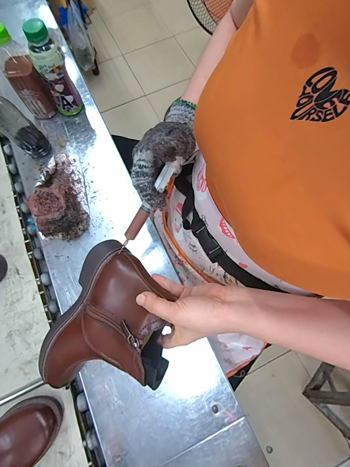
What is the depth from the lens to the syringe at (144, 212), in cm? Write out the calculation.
Edges: (176, 157), (122, 249)
Actual size across the line of sight ≈ 15.4 cm
Apparent size = √((176 - 122)² + (249 - 157)²) = 107 px
Focal length ≈ 240 px
Distance from the camera = focal length · actual size / apparent size = 240 · 15.4 / 107 = 34.5 cm
